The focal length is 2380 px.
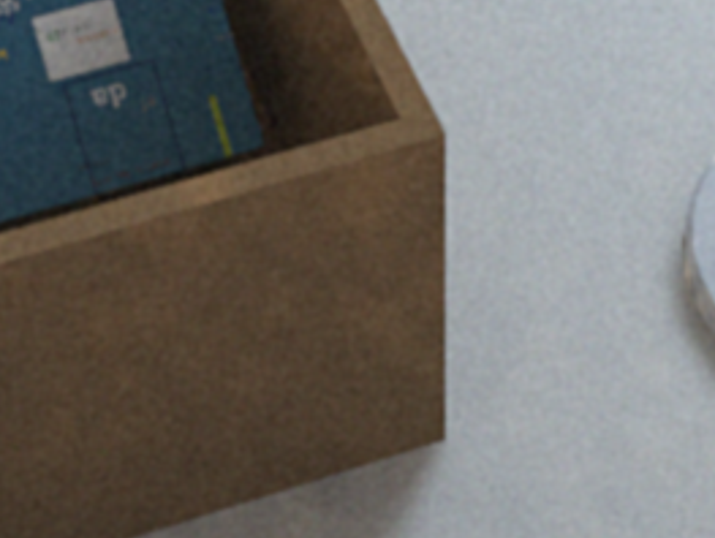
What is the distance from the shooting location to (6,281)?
733 millimetres

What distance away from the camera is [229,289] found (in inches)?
30.49

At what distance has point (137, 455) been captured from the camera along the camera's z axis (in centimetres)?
82.5

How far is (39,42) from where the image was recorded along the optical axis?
88.6 centimetres
